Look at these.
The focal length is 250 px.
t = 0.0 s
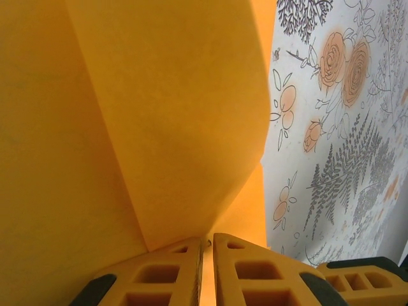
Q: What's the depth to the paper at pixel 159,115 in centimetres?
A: 6
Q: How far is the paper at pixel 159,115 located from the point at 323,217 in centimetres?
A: 18
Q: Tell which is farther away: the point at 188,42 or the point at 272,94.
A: point at 272,94
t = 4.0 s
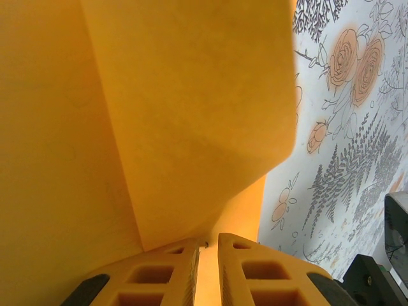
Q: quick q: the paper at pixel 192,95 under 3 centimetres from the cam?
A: no
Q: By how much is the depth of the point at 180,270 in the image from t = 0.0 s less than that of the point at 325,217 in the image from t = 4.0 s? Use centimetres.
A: 13
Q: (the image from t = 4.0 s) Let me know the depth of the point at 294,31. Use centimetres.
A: 9
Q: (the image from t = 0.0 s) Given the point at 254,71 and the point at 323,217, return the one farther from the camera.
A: point at 323,217
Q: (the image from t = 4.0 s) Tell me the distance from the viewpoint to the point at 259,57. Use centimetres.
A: 8
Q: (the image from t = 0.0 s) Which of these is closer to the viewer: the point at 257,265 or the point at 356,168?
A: point at 257,265
